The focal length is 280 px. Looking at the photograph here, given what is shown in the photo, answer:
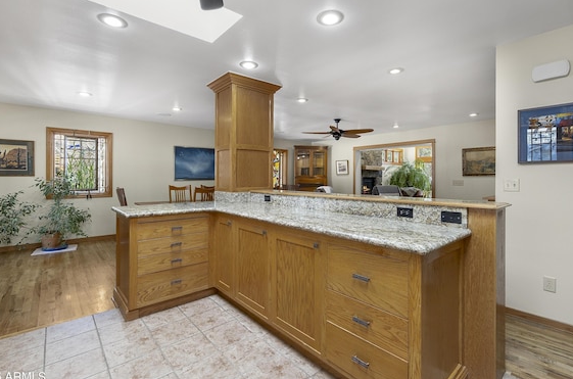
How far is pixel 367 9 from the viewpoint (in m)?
1.82

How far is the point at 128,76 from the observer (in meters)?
3.21

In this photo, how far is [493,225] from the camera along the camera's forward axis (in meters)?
1.43

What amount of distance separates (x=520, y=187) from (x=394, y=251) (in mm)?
1712

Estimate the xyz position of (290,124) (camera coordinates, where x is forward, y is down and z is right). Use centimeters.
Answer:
(612, -143, 10)

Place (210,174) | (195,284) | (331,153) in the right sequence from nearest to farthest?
(195,284), (210,174), (331,153)

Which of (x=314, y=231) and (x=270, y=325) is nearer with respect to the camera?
(x=314, y=231)

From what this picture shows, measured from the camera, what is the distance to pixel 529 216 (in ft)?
7.21

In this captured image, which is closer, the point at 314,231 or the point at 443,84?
the point at 314,231

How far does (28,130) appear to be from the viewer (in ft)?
15.6

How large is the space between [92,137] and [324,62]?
469cm

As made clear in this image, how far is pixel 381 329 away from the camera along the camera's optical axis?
136 centimetres

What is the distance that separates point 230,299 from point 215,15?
2394 millimetres

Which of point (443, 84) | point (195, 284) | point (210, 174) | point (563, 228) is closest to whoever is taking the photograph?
point (563, 228)

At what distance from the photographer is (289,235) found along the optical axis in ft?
6.17

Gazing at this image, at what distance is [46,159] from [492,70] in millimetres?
6541

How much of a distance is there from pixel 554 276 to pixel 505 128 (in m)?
1.22

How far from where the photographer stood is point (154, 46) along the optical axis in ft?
8.08

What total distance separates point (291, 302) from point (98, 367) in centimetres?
123

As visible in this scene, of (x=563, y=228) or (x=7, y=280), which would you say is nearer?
(x=563, y=228)

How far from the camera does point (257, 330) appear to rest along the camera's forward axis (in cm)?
222

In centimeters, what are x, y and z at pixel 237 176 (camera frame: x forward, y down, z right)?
(314, -15, -53)

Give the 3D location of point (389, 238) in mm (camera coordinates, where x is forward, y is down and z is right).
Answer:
(1314, 228, 485)
